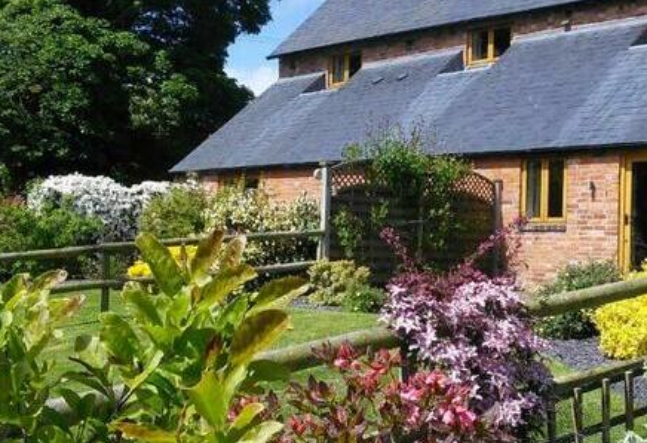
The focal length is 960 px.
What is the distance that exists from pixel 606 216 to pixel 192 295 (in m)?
17.1

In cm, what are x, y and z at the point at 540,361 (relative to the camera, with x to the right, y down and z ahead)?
(116, 75, 503)

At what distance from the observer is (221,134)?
29.0 m

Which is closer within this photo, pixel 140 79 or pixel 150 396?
pixel 150 396

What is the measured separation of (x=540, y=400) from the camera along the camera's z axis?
197 inches

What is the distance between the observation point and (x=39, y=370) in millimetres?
1759

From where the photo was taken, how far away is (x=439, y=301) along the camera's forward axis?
4.55m

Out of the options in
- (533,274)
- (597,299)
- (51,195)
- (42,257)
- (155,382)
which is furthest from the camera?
(51,195)

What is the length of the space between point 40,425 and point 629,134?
16.6 m

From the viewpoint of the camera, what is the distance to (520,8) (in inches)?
907

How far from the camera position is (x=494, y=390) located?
470cm

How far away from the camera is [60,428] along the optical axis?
1.68m

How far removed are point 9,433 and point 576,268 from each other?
16.2 meters

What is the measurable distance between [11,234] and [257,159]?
7.35 meters

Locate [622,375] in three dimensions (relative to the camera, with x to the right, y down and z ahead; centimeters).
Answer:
(204, 105, 643)

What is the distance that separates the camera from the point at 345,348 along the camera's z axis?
3194 millimetres

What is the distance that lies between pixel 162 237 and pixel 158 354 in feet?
60.6

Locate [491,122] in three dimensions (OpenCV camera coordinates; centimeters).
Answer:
(365, -214, 2068)

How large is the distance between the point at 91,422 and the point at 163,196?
20.5 metres

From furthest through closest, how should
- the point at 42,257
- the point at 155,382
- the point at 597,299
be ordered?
the point at 42,257 → the point at 597,299 → the point at 155,382

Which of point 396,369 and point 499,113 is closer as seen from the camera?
point 396,369

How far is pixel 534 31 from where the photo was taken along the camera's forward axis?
907 inches

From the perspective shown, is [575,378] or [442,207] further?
[442,207]
